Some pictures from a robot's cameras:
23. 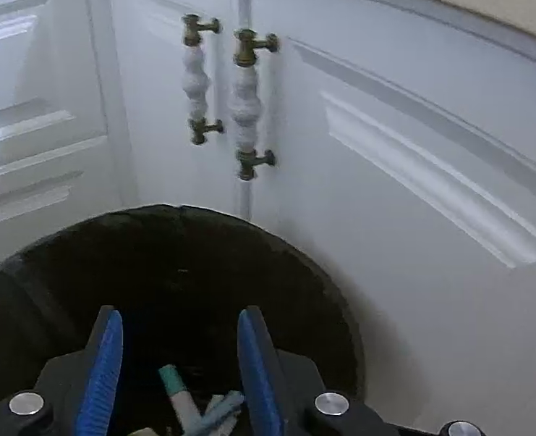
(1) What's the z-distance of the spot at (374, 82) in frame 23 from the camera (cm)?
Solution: Approximately 23.0 cm.
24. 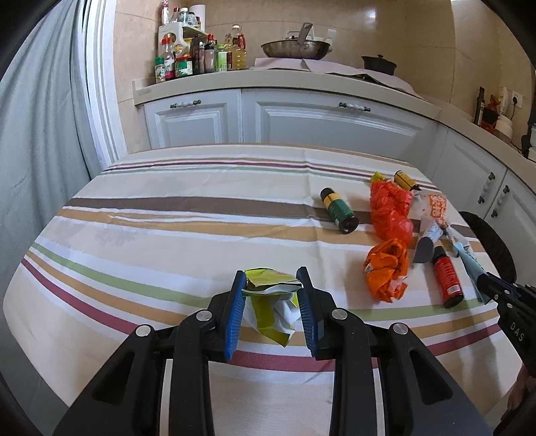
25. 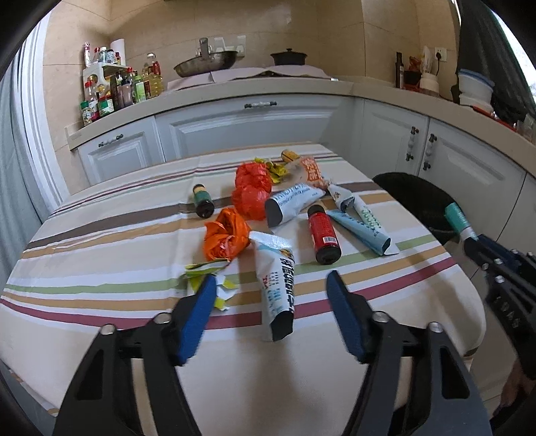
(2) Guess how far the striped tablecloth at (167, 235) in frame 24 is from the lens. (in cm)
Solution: Approximately 20.8 cm.
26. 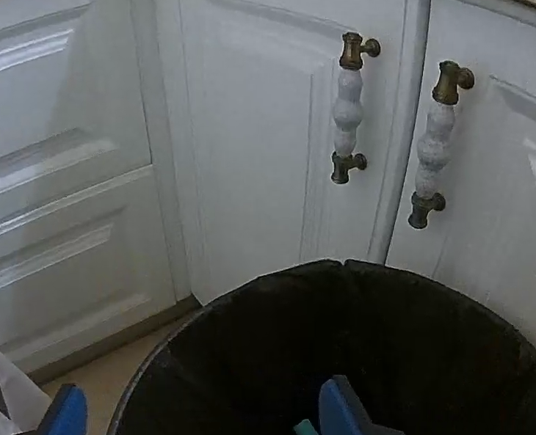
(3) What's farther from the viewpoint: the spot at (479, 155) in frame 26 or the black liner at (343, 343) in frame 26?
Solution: The black liner at (343, 343) in frame 26.
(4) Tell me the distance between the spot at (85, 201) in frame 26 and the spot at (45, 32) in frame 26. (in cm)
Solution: Approximately 26.0 cm.
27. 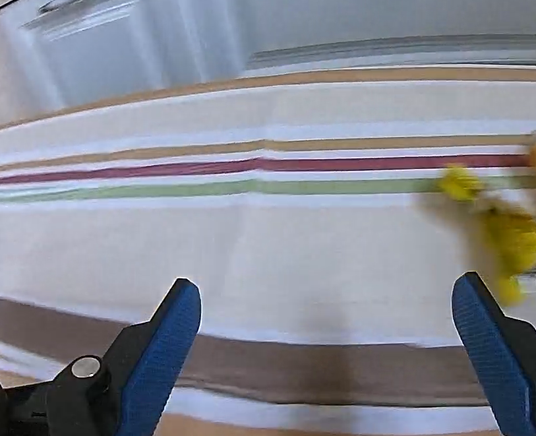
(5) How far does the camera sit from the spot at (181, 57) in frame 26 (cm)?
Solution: Approximately 53.1 cm.
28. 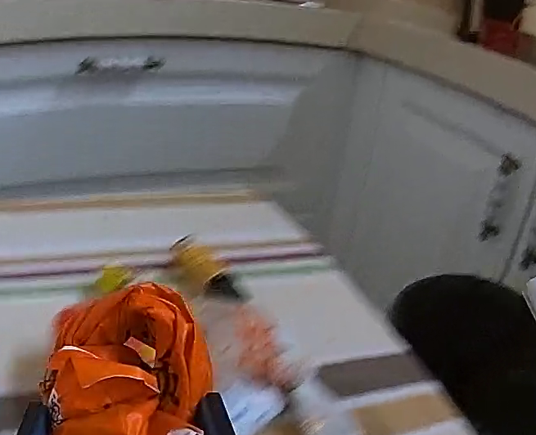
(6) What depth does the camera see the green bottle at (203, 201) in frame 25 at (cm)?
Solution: Approximately 23.5 cm.
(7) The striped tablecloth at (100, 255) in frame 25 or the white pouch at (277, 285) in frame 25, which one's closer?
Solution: The white pouch.
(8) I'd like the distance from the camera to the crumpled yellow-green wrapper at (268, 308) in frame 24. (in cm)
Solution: Approximately 10.9 cm.
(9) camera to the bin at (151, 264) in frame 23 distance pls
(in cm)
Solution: Approximately 35.5 cm.
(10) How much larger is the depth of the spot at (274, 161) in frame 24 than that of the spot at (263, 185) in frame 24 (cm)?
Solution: Approximately 6.9 cm.
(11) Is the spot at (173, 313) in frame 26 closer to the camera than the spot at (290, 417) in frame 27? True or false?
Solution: False.
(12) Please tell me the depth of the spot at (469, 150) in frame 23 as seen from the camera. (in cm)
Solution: Approximately 19.3 cm.
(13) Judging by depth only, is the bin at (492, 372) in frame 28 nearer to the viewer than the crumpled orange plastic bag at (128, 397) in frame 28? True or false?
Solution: False.
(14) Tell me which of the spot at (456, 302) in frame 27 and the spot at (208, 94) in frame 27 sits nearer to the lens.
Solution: The spot at (456, 302) in frame 27.
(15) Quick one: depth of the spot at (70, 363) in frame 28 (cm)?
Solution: Approximately 10.4 cm.
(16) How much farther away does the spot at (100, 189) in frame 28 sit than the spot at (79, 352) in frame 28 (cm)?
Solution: Approximately 64.1 cm.
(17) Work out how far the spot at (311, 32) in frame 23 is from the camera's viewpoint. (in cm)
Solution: Approximately 25.7 cm.
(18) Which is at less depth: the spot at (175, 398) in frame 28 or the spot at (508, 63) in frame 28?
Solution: The spot at (175, 398) in frame 28.
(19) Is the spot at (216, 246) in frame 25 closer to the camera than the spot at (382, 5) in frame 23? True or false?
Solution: True.
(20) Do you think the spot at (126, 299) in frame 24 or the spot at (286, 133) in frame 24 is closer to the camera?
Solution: The spot at (126, 299) in frame 24.
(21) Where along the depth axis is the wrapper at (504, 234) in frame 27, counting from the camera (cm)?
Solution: Approximately 16.1 cm.
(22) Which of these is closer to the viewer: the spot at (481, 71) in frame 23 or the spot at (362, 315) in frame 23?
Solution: The spot at (481, 71) in frame 23.
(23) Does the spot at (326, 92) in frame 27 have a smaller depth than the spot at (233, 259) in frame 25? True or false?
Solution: False.
